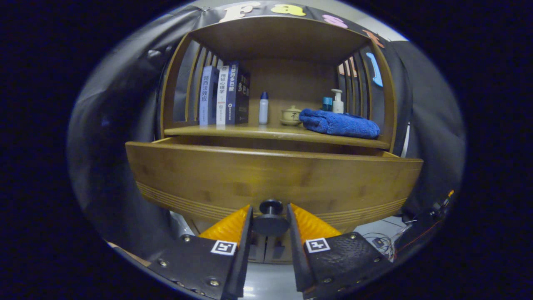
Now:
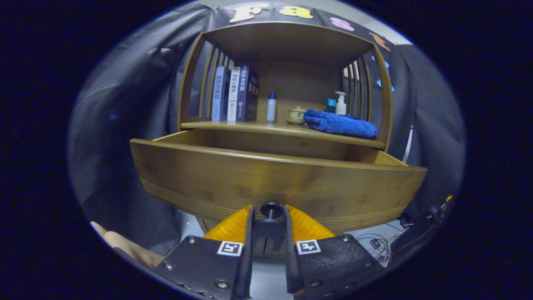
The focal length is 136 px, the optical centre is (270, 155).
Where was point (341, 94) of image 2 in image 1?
[338, 91]
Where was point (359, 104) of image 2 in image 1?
[358, 102]
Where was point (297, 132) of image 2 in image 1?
[295, 135]
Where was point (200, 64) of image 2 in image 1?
[186, 64]
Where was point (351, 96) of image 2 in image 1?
[348, 94]
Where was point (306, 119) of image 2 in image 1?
[302, 120]
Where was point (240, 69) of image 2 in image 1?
[229, 68]
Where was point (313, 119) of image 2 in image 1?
[310, 119]
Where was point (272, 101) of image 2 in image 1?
[264, 102]
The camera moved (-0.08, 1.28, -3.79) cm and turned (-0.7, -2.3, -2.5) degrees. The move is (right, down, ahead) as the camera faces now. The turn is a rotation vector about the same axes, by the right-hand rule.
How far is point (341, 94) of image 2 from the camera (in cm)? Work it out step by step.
Match in image 1: (338, 91)
Lens distortion: too large to triangulate
Depth ≈ 43.5 cm
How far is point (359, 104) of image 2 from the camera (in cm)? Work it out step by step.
Match in image 1: (358, 102)
Lens distortion: too large to triangulate
Depth ≈ 36.5 cm
